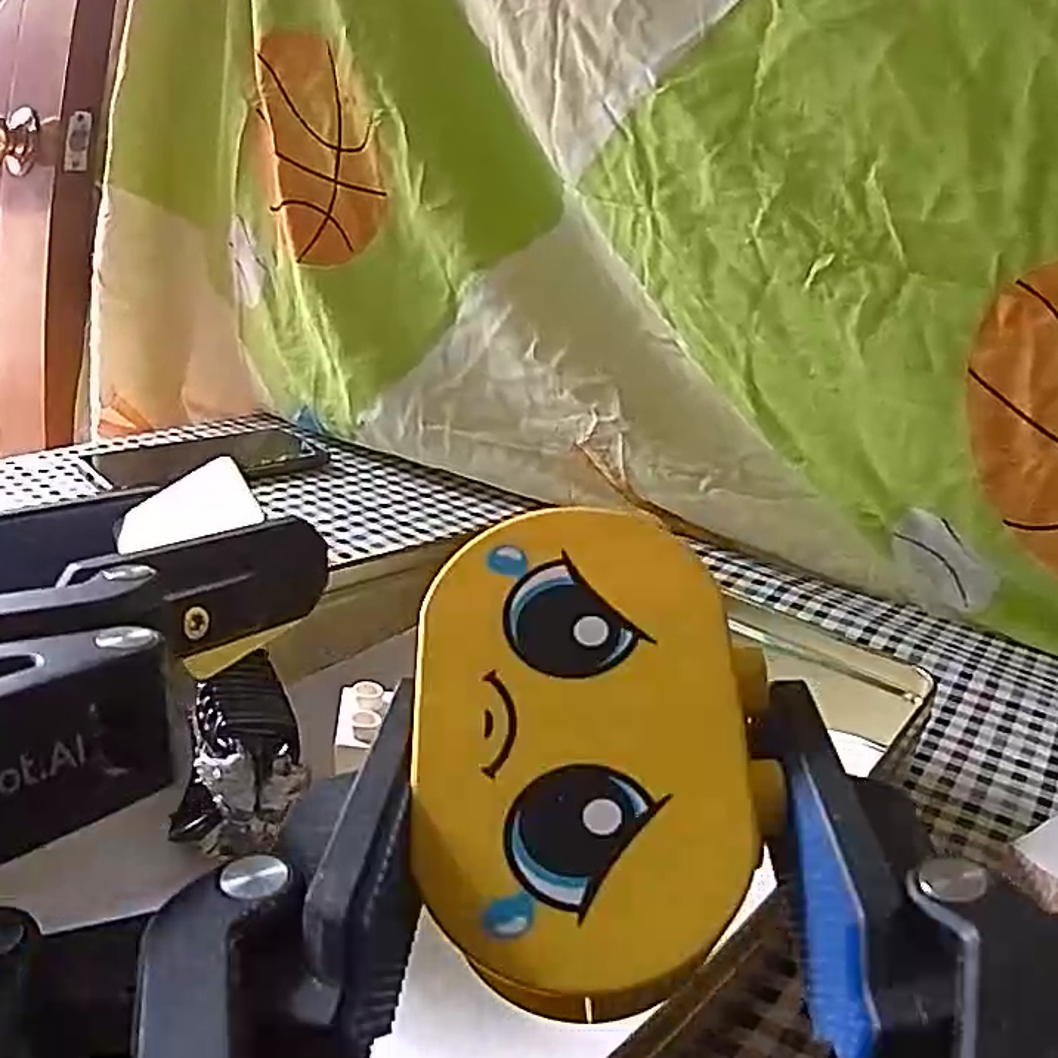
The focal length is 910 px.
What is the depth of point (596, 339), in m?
0.527
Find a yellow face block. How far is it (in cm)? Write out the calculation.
Pixel: (581, 735)
Opposite edges: (413, 765), (748, 765)
Apparent size = 748 - 413 = 335 px
True size ≈ 3.7 cm
Depth = focal length · true size / apparent size = 910 · 3.7 / 335 = 10.1 cm
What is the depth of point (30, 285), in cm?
70.0
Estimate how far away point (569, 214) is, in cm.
51.8
